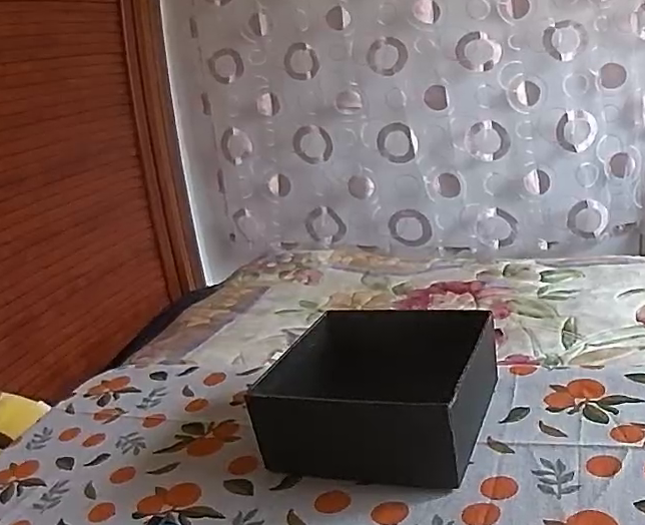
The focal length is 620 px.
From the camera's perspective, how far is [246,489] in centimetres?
36.3

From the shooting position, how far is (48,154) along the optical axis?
1151mm

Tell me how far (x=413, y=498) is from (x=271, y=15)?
221.0 centimetres

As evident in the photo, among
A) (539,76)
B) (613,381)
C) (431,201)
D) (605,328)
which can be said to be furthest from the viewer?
(431,201)

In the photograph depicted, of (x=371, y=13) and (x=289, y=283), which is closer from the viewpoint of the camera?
(x=289, y=283)

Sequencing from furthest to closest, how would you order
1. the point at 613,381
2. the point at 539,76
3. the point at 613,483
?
the point at 539,76, the point at 613,381, the point at 613,483

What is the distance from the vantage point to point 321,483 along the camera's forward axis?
0.355 meters

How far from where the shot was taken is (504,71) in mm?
2025

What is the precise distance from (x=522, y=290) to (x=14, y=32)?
1192 mm

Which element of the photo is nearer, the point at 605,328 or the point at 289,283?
the point at 605,328

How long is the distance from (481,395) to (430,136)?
1.911 meters

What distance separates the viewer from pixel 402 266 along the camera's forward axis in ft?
5.128

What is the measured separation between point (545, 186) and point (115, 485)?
1.988 metres

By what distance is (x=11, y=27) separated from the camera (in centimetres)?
103.4

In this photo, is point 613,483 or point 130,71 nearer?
point 613,483

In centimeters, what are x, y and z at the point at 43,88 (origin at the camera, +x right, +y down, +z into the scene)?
(-57.5, -36.3, 113.4)

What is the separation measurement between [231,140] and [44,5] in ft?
4.407

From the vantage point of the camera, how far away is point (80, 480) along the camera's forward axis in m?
0.407

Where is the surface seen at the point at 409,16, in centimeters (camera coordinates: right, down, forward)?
(27.4, -88.6, 207.5)

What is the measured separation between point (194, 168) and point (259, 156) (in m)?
0.301

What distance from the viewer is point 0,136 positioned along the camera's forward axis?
1.028m

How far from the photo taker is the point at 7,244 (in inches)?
41.10

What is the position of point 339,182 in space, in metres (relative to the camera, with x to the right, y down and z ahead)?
(0.058, -0.304, 2.350)
